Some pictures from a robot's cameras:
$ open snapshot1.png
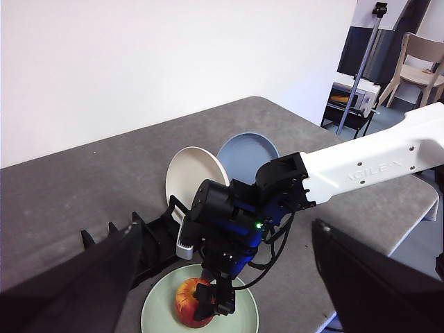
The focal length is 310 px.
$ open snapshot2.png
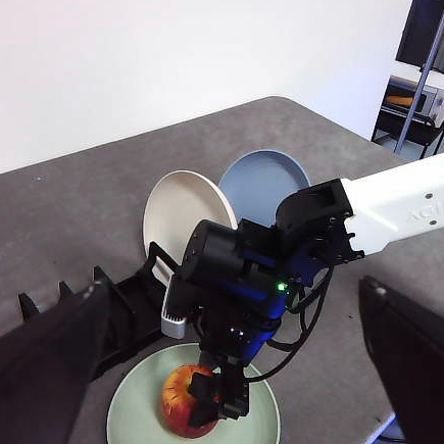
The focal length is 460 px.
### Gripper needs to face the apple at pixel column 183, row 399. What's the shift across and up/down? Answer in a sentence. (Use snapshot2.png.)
The move is 2.2 in to the left and 12.3 in down.

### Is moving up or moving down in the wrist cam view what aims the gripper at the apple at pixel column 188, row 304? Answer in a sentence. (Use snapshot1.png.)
Shift down, then it points at the apple at pixel column 188, row 304.

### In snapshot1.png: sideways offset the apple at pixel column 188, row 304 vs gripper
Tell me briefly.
2.4 in to the left.

